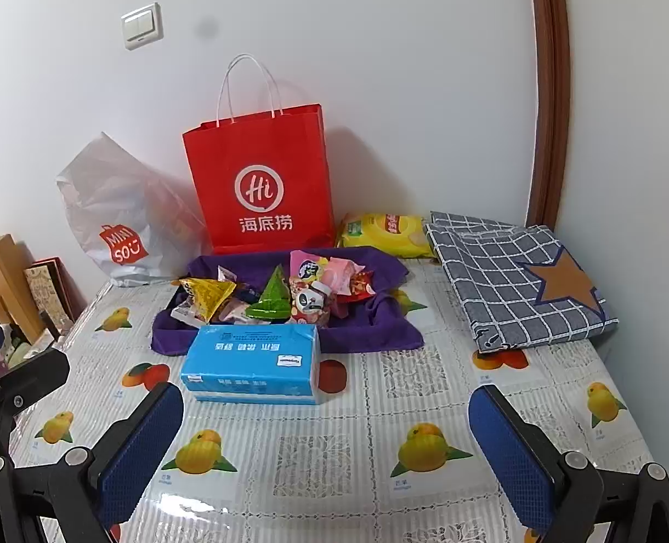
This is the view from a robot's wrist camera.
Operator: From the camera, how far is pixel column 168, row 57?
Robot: approx. 50.3 cm
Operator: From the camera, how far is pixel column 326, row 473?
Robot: approx. 29.0 cm
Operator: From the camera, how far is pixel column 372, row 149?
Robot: approx. 62.1 cm
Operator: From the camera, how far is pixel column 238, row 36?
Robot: approx. 49.4 cm
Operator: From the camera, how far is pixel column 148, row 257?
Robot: approx. 55.9 cm
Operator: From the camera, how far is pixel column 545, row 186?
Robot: approx. 60.3 cm
